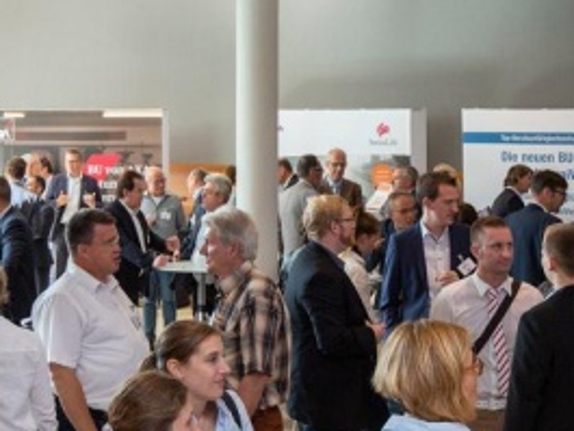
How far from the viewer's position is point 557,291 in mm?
4195

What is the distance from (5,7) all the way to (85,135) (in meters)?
3.30

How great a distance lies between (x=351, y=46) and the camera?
587 inches

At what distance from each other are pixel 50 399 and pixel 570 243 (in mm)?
1637

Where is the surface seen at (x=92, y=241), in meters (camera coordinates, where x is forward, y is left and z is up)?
(4.39, 0.62, -0.08)

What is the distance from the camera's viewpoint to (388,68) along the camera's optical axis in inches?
580

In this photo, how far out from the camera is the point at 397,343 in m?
2.92

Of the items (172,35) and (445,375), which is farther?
(172,35)

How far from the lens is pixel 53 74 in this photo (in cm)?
1736

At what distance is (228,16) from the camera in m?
15.8

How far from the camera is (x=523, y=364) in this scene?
4.11 meters

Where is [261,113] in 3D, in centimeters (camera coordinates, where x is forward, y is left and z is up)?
(957, 18, 70)

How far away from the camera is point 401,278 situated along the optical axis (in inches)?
256

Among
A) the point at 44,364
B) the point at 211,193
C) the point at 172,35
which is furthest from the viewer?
the point at 172,35

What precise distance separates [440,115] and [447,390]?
1179 centimetres

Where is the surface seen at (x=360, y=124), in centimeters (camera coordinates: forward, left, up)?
(1387, -73, 91)

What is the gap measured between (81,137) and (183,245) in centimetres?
440

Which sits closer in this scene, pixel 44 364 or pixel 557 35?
pixel 44 364

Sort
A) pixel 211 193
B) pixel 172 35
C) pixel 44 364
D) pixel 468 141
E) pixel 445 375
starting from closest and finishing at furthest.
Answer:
pixel 445 375 → pixel 44 364 → pixel 211 193 → pixel 468 141 → pixel 172 35

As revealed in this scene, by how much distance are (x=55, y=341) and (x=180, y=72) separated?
12107 millimetres

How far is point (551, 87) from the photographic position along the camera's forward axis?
13.8 meters

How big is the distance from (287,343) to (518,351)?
0.76m

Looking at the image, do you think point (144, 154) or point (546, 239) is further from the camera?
point (144, 154)
